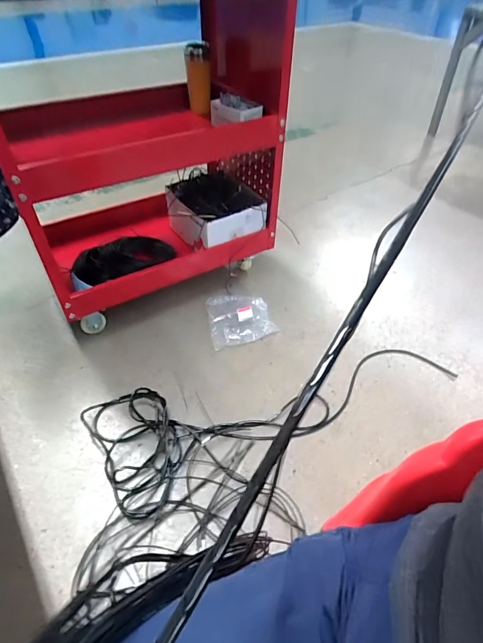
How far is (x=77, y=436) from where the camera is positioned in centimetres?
98.4

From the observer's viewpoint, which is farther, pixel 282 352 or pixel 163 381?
pixel 282 352

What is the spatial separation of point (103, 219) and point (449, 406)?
4.624 feet

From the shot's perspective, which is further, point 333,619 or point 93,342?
point 93,342

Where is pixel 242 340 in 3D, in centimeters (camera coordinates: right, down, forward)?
(0.1, 5.9, 121.4)

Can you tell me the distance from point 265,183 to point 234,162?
0.512 feet

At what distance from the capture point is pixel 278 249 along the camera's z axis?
144.9 cm

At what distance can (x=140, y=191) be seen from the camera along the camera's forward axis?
1591 mm

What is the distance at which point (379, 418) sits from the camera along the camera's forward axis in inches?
40.19

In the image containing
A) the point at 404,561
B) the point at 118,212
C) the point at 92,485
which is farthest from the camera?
the point at 118,212

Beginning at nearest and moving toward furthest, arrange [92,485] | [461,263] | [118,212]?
[92,485]
[461,263]
[118,212]

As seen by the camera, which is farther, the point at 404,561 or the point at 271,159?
the point at 271,159

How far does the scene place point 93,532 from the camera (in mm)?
820

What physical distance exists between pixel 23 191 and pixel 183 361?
0.59 m

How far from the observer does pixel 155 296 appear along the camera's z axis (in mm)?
1296

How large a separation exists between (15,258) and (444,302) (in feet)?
5.34

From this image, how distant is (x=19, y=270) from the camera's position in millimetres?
1577

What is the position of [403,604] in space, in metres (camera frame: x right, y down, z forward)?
(0.127, 0.222, 0.305)

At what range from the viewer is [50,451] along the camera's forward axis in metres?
0.95

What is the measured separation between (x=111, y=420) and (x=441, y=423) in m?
0.86

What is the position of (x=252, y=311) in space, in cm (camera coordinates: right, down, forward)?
(3.5, -3.3, 126.1)

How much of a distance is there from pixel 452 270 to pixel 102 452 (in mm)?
1241

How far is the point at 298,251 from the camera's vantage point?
1.50 m
